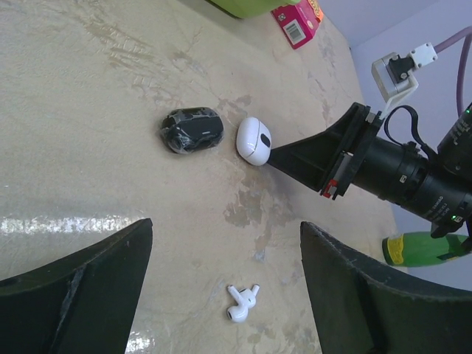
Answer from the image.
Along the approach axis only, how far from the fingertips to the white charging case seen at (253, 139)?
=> Roughly 15.9 cm ahead of the tips.
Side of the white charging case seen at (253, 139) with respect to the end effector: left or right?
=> That's right.
